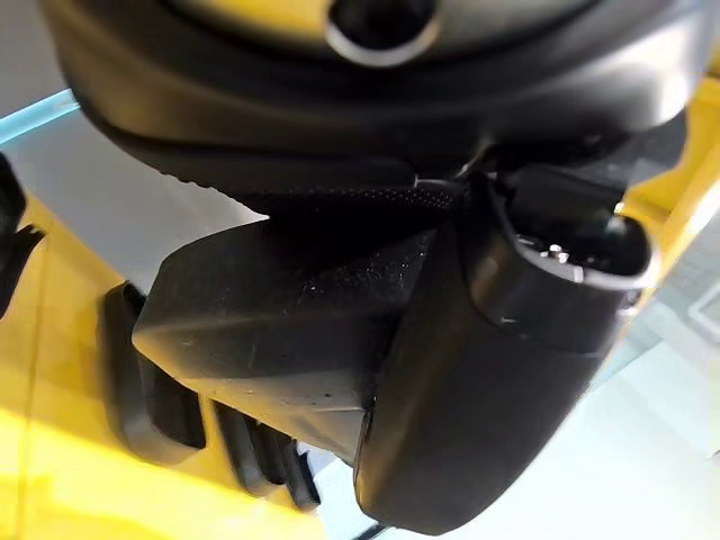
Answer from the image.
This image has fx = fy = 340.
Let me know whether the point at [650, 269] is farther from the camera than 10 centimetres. no
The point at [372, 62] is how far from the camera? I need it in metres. 0.044 metres or so.
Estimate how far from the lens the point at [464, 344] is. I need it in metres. Roughly 0.062 metres.
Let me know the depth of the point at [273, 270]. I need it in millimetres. I'd say 87 millimetres.
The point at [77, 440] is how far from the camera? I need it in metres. Close to 0.339 metres.
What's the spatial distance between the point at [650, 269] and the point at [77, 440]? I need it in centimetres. Estimated: 47.4 centimetres.
